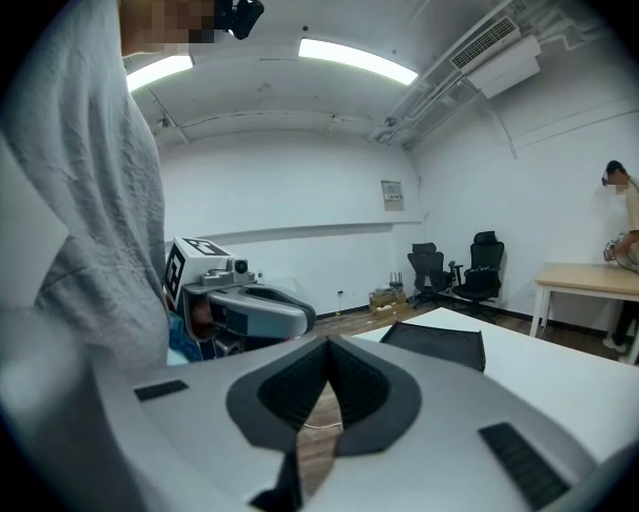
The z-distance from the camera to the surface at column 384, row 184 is 248.6 cm.
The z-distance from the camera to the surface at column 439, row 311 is 61.7 cm.
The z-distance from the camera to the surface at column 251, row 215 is 210.8 cm.
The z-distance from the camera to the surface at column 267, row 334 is 12.3 cm.
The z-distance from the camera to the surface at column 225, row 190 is 201.8 cm.
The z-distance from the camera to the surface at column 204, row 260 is 15.1 cm.
